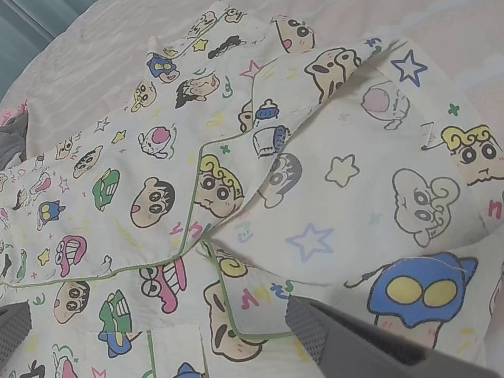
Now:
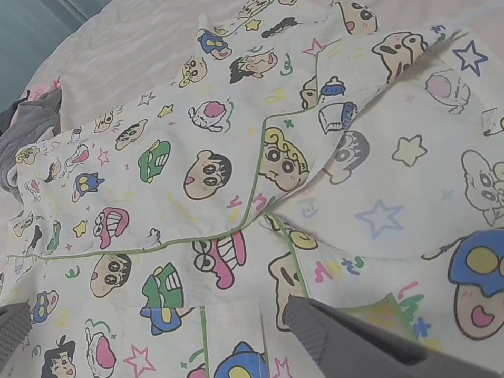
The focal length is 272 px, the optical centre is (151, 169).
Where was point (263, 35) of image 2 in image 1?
[209, 56]
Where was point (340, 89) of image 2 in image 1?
[274, 112]
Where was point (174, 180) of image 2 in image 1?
[122, 208]
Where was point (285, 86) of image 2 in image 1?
[225, 110]
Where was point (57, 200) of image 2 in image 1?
[23, 228]
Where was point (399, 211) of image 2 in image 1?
[329, 234]
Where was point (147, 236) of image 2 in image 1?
[101, 263]
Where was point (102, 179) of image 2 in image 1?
[63, 207]
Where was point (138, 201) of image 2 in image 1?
[94, 229]
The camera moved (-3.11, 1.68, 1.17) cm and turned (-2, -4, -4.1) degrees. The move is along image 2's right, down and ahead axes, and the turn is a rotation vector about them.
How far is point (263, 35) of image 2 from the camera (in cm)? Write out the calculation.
In image 1: (209, 56)
Lens distortion: too large to triangulate
Estimated depth ≈ 28.8 cm
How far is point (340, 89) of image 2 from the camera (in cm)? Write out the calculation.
In image 1: (274, 112)
Lens distortion: too large to triangulate
Estimated depth ≈ 17.4 cm
